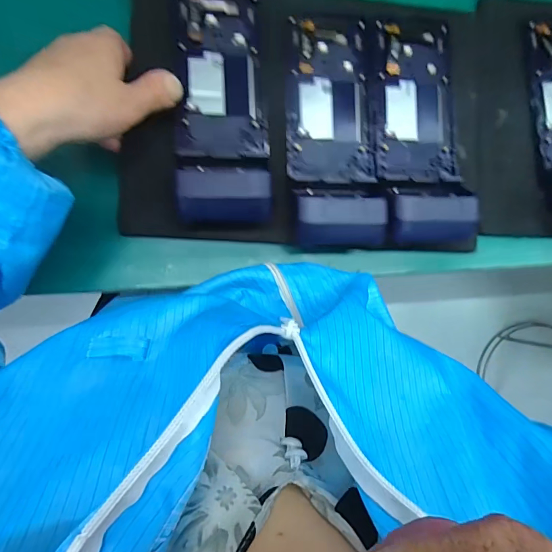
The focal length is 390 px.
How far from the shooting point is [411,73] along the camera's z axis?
0.388 m

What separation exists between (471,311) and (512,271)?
184 millimetres

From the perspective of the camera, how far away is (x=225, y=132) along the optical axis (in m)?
0.362

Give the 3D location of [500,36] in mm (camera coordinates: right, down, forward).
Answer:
(230, -245, 408)

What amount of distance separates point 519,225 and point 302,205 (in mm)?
242

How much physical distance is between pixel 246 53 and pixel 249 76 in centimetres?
2.2

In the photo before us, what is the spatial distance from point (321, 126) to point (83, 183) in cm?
23.3

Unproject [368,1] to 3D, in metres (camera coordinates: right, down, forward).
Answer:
(0.090, -0.266, 0.390)

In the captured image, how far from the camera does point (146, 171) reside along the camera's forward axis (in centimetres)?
34.5

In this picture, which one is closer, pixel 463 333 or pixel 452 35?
pixel 452 35

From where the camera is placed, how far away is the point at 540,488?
20.4 cm

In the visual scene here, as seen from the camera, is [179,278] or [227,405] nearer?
[227,405]

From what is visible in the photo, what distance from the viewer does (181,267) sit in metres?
0.375

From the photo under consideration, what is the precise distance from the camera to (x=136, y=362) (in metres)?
0.235

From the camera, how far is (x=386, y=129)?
0.383 metres

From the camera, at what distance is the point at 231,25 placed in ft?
1.216

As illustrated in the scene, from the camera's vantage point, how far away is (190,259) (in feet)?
1.246

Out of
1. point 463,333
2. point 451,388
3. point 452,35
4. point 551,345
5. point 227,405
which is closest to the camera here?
point 227,405

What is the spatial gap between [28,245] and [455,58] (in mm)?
419

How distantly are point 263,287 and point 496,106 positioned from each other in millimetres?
302

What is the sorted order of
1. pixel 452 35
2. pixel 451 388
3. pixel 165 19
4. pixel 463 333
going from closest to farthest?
pixel 451 388 → pixel 165 19 → pixel 452 35 → pixel 463 333

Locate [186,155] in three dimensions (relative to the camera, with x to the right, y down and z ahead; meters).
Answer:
(-0.077, -0.103, 0.344)

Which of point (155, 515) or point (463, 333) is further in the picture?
point (463, 333)
